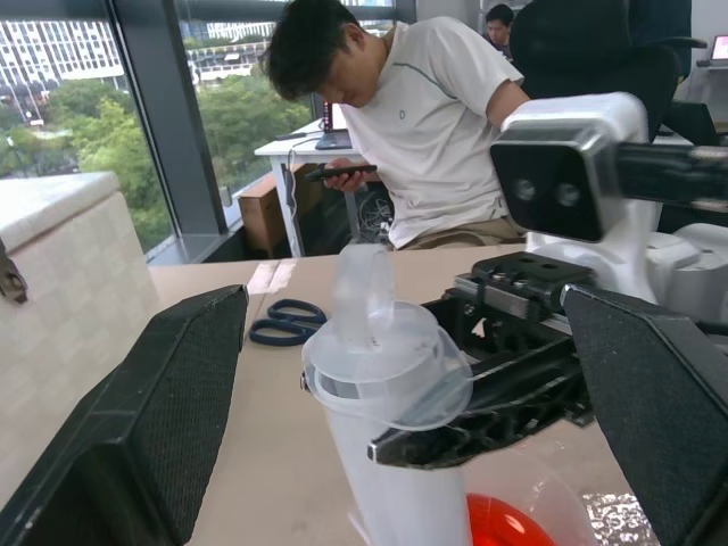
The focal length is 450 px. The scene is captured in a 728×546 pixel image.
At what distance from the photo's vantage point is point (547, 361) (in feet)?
0.46

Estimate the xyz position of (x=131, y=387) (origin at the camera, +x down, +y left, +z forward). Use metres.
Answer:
(0.016, 0.032, 0.061)

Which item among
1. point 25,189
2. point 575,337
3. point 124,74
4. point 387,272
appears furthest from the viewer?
point 124,74

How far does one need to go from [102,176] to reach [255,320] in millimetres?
214

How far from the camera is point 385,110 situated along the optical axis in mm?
999

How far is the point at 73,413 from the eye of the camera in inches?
2.40

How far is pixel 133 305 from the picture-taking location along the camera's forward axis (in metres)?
0.46

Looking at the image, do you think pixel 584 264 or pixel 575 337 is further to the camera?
pixel 584 264

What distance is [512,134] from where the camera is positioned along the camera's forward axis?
14.9 cm

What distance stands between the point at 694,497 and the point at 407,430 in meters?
0.07

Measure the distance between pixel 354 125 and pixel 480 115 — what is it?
28.8cm

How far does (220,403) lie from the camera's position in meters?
0.08

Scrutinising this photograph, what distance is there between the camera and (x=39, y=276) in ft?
1.12

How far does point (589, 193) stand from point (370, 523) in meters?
0.14

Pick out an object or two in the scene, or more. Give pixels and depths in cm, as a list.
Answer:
- seated person (421,113): 97.3 cm

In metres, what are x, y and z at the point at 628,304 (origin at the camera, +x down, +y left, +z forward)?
(0.005, -0.048, 0.081)

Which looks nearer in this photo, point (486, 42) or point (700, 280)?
point (700, 280)

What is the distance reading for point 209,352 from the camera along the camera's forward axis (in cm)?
7.9
